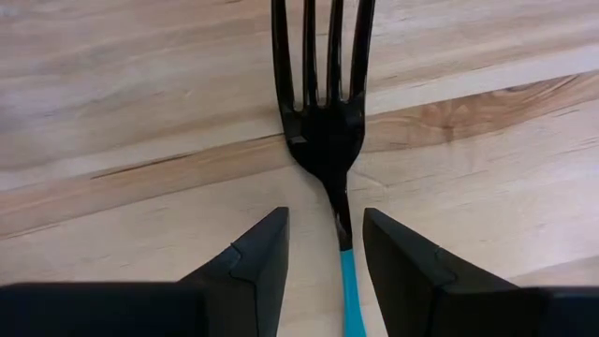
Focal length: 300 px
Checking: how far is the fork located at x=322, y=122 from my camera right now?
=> The camera sees the fork located at x=322, y=122 at a depth of 3.7 in.
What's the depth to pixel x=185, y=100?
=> Pixel x=185, y=100 sits 3.5 in from the camera.
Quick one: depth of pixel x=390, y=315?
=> The distance from the camera to pixel x=390, y=315 is 3.2 in.
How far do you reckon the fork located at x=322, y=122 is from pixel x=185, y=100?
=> Pixel x=185, y=100 lies at a distance from the fork located at x=322, y=122 of about 1.6 in.
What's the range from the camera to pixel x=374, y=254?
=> The photo places pixel x=374, y=254 at a depth of 3.6 in.
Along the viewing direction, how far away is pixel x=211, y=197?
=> Seen from the camera, pixel x=211, y=197 lies at a depth of 4.1 in.
